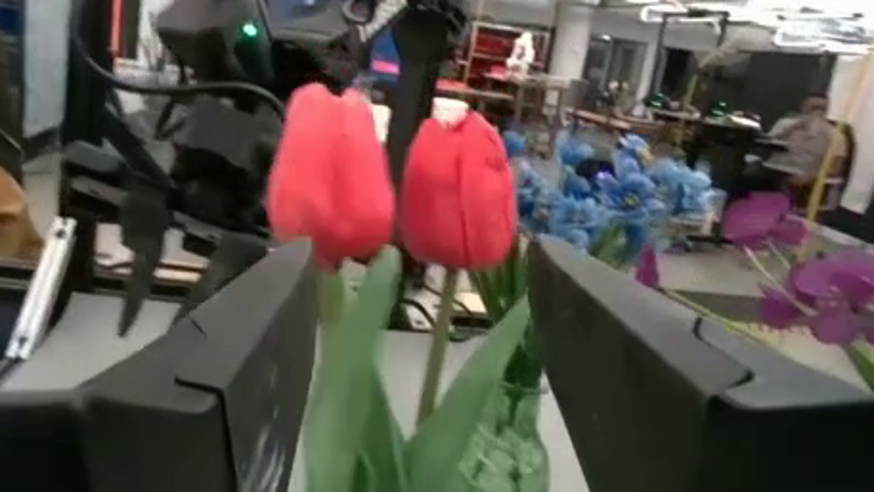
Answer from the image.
**Question:** If this photo were mirrored by mistake, on which side of the green vase at column 503, row 464 would the tulip at column 329, row 182 appear, right or left?
**Answer:** Right

**Question:** A hand sweeping in sideways from the left side of the frame would come level with which one first, the tulip at column 329, row 182 or the green vase at column 503, row 464?
**Answer:** The tulip

**Question:** If a lamp at the camera lit two equally pale objects, which would get less light, the tulip at column 329, row 182 or the green vase at column 503, row 464?
**Answer:** The green vase

**Question:** Trimming the picture strip by strip from its top, does the tulip at column 329, row 182 survive longer than the green vase at column 503, row 464?
**Answer:** No

